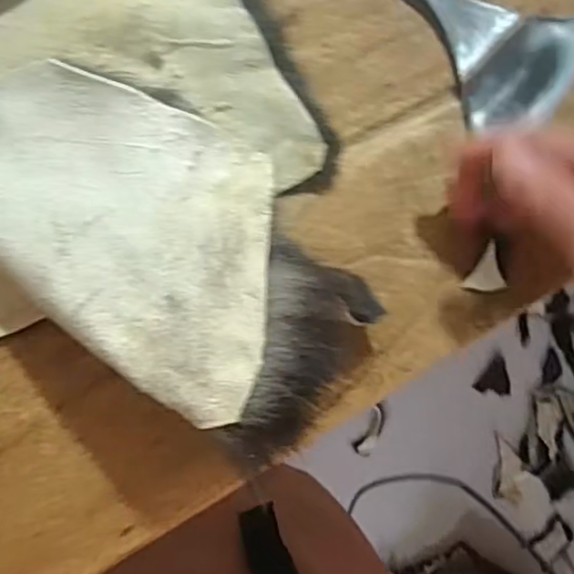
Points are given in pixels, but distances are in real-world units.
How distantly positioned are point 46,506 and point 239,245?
0.137m

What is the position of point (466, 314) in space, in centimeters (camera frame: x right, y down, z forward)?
(8.6, 1.2, 31.5)

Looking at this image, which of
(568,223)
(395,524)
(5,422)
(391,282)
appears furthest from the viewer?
(395,524)

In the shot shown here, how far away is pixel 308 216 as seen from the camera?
30.3 cm

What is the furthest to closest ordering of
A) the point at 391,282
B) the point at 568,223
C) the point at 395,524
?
1. the point at 395,524
2. the point at 391,282
3. the point at 568,223

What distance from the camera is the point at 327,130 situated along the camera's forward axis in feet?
0.983

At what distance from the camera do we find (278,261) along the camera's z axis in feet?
0.865

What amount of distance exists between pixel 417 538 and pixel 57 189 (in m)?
1.190

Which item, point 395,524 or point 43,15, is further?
point 395,524

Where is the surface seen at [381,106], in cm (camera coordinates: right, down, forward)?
(4.6, -9.0, 31.6)

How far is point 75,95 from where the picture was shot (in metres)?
0.278

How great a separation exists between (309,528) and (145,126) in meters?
0.405

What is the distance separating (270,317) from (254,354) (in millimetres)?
16

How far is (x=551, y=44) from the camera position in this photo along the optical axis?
329 mm

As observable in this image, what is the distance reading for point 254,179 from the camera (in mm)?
284

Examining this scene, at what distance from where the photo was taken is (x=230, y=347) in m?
0.249

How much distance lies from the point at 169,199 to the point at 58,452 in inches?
4.62

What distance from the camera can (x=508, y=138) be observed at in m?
0.261

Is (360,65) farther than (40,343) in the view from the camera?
Yes

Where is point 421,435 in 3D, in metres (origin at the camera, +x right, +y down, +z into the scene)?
(0.260, 0.285, 1.298)

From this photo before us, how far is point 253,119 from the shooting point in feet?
0.994

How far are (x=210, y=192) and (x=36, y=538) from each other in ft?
0.536

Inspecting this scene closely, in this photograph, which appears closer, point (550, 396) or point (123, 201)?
point (123, 201)
